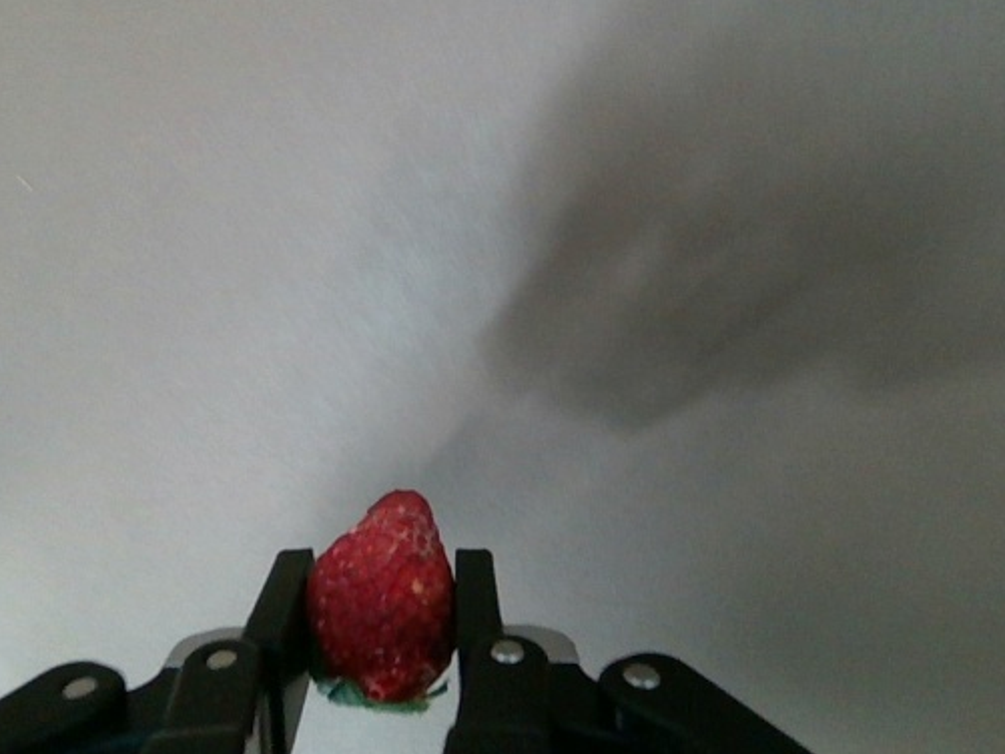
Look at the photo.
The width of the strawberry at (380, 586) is 1.0 inches.
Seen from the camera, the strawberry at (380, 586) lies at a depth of 5.4 inches.
